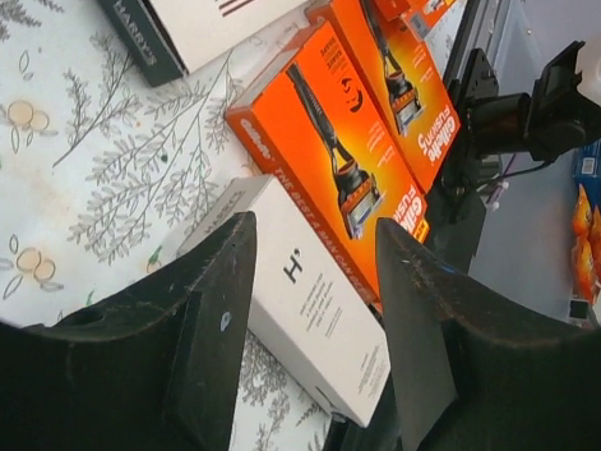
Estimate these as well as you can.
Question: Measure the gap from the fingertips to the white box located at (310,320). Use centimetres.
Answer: 15 centimeters

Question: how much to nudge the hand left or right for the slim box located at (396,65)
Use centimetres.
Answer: right by 6 centimeters

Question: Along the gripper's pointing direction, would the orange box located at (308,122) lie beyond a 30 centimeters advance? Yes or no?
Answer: no

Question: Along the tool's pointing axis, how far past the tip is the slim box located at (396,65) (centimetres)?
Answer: 23 centimeters

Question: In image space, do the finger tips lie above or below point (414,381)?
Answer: above

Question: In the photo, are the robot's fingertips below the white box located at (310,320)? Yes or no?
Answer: no

